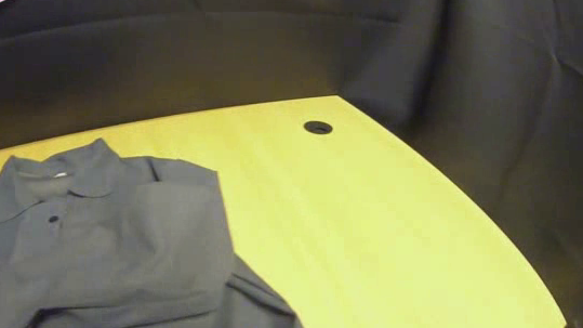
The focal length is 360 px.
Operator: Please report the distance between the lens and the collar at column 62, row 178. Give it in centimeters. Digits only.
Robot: 42.3
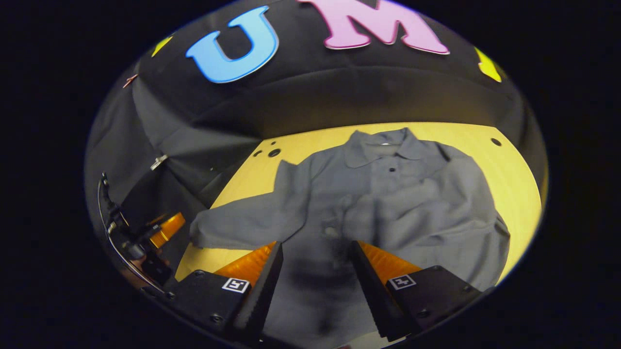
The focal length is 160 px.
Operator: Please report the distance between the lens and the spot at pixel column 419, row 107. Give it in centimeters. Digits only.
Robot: 36.6
